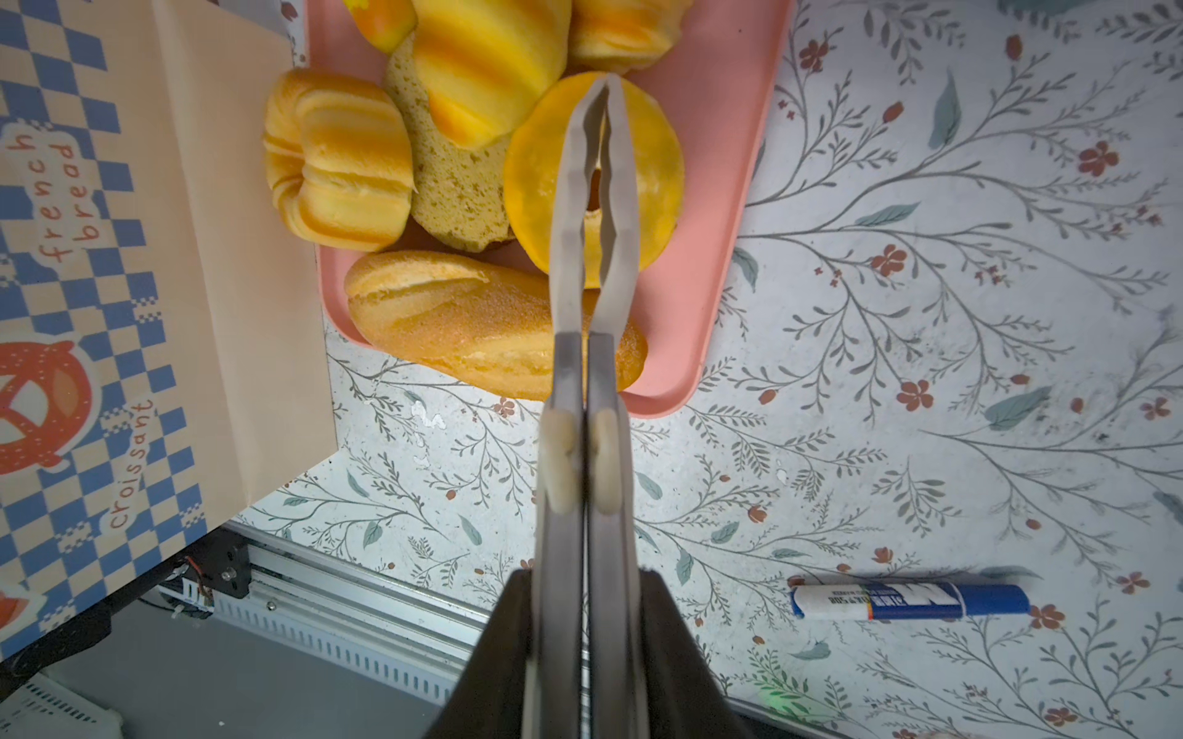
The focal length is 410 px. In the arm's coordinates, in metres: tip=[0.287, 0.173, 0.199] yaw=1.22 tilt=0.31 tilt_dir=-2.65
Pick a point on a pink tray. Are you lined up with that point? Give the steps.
Pink tray: at (708, 83)
Where the gripper would land: (583, 595)
Gap right in the image ≈ 0.026 m
Gap up in the image ≈ 0.148 m
Image right, in the arm's axes = (cos(yaw), sin(yaw)) = (cos(1.22), sin(1.22)) = (0.344, 0.939)
Image up, in the arm's axes = (-sin(yaw), cos(yaw)) = (-0.939, 0.344)
Move = gap right × image right + gap up × image up = 0.026 × (0.344, 0.939) + 0.148 × (-0.939, 0.344) = (-0.130, 0.075) m
Target = tip + move = (0.287, 0.173) + (-0.130, 0.075) = (0.157, 0.248) m
Length of the move = √((-0.130)² + 0.075²) = 0.150 m
Lined up (within 0.02 m)? 0.150 ≥ 0.02, so no
